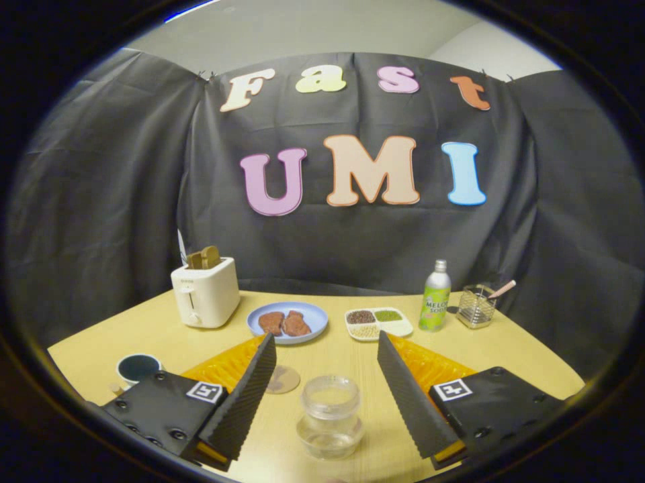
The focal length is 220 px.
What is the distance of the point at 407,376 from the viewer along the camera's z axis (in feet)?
0.26

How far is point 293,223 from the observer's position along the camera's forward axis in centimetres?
85.5

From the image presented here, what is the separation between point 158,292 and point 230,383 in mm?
1009

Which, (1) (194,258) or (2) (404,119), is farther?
(2) (404,119)

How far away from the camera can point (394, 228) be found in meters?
0.77

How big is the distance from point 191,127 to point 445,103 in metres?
1.26

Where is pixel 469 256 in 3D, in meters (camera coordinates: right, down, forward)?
(0.537, 0.058, 0.676)

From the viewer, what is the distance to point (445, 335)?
40.8 centimetres

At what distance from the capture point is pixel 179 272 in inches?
17.64

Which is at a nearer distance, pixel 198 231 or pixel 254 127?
pixel 254 127

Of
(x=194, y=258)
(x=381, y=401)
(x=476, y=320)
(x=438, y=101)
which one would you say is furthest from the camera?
(x=438, y=101)

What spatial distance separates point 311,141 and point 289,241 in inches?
18.40

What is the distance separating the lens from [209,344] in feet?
1.30

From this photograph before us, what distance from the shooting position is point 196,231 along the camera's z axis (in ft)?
3.09

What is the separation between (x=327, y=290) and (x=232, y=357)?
78.9 cm

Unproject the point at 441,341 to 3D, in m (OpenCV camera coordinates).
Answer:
(0.261, 0.254, 0.387)

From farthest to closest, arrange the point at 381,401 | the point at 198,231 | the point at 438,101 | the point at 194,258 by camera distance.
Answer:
the point at 198,231 > the point at 438,101 > the point at 194,258 > the point at 381,401

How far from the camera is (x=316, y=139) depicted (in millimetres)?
785

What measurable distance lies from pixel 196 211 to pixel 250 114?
0.59 meters

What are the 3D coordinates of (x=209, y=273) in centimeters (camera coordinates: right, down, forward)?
(-26.6, 8.3, 46.3)

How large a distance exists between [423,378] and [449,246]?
767 millimetres

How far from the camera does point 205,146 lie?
2.946 feet

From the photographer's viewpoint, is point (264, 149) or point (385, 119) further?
point (264, 149)
